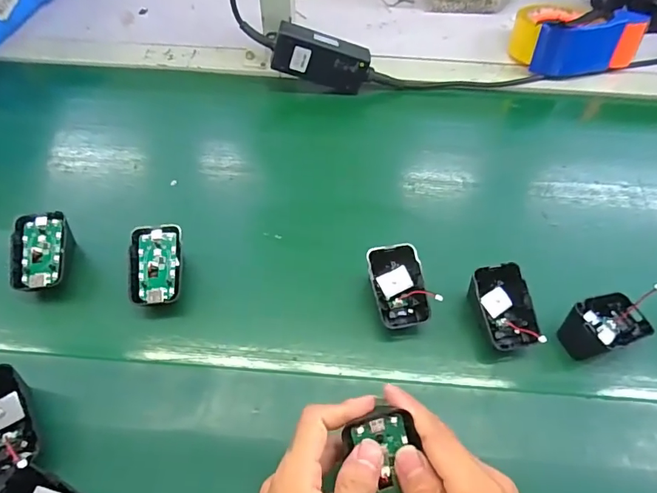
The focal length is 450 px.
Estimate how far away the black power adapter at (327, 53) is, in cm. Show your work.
Edge pixels: (274, 43), (368, 75)
Real size ≈ 12.0 cm
Size in pixels = √((368 − 274)² + (75 − 43)²) = 99 px
Depth = focal length × real size / size in pixels = 450 × 12.0 / 99 = 54.5 cm
